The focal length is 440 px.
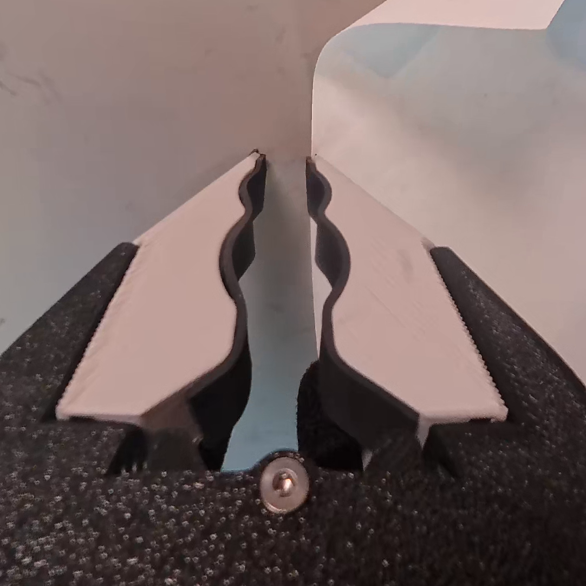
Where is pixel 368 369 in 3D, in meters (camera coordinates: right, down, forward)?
(0.012, 0.011, 0.074)

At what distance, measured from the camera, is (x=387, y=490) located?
57 mm

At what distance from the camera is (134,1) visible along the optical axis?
12.4 cm

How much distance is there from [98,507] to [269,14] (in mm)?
136

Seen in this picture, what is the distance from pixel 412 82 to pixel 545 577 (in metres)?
0.134

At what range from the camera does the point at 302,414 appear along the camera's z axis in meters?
0.194

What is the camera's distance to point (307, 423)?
0.642ft

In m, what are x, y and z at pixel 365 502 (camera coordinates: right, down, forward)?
(0.008, 0.023, 0.056)

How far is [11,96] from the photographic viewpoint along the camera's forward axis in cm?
13.5

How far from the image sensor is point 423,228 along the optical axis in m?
0.161

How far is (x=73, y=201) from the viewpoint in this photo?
0.152 metres

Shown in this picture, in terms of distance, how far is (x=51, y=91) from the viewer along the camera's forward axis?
13.5 cm

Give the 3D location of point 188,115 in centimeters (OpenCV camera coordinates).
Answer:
(-3.6, -6.2, 14.0)

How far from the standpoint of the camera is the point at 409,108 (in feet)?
0.465
